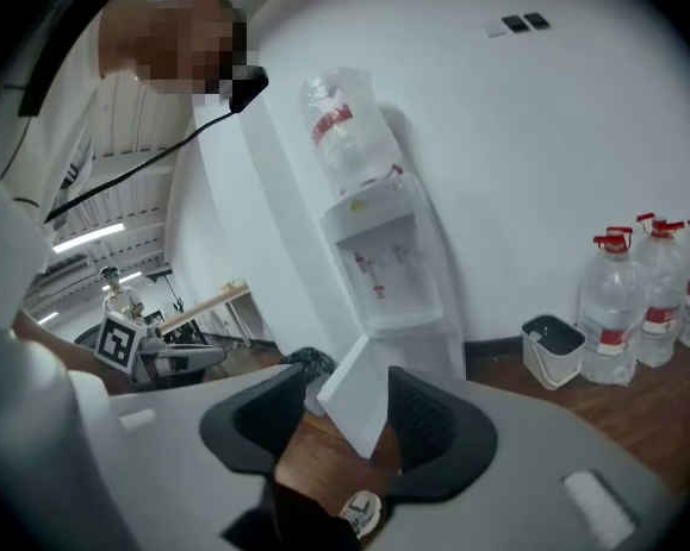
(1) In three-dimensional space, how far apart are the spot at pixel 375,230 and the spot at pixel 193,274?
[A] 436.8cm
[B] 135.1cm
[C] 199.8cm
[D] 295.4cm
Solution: D
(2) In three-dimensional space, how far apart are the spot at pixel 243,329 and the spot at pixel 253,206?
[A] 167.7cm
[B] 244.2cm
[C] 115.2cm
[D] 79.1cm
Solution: A
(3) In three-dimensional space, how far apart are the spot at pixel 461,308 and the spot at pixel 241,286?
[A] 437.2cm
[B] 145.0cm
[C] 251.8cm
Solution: B
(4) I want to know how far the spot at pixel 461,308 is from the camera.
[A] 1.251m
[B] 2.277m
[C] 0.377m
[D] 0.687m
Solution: D
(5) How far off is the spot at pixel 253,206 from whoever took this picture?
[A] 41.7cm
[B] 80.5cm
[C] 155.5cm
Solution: B
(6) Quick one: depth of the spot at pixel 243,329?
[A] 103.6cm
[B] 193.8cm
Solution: B
